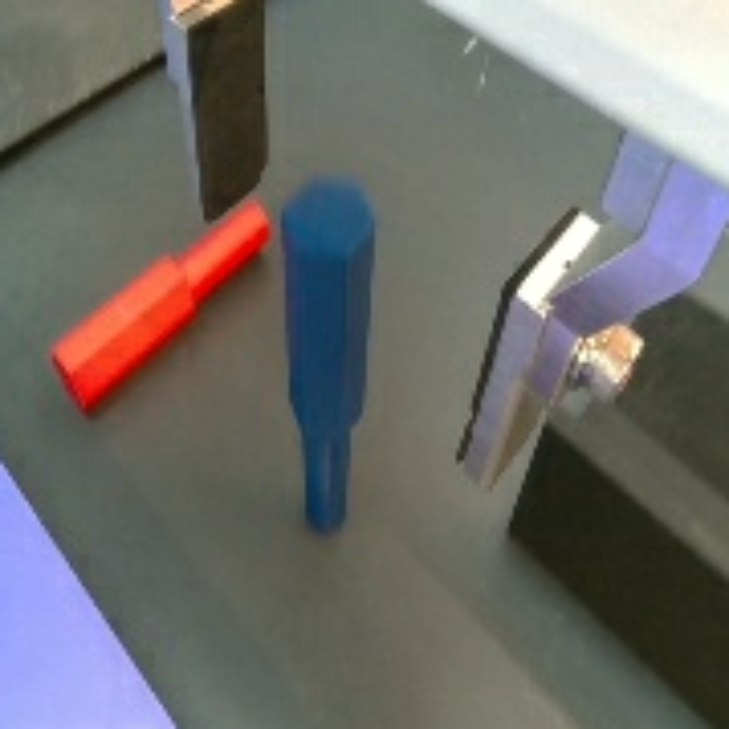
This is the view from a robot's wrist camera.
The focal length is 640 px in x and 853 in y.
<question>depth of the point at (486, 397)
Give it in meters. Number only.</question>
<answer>0.127</answer>
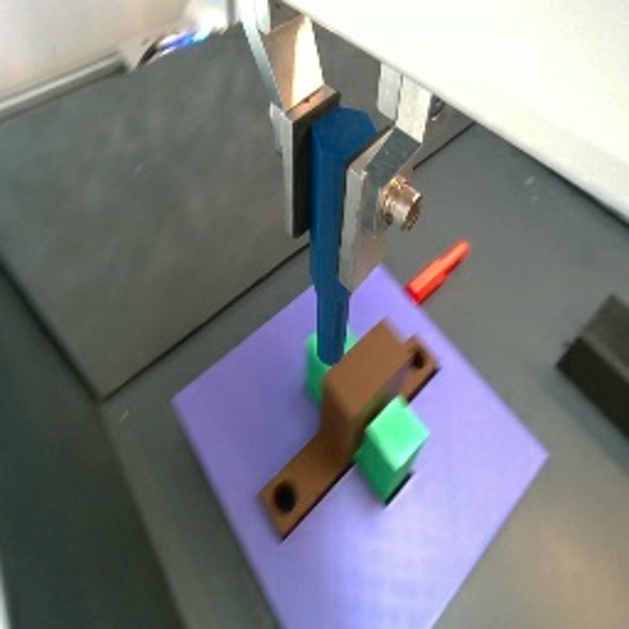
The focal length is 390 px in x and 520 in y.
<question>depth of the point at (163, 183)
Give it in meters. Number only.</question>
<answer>0.399</answer>
